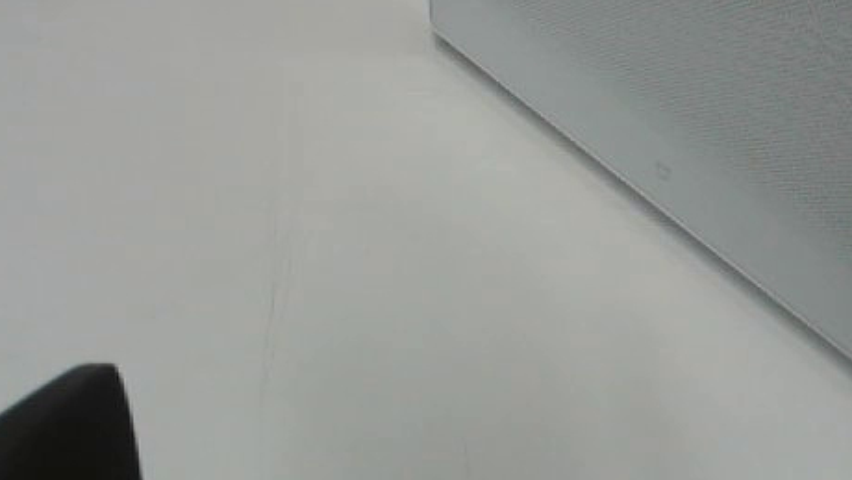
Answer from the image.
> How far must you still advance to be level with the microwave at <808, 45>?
227 millimetres
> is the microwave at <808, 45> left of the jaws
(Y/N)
N
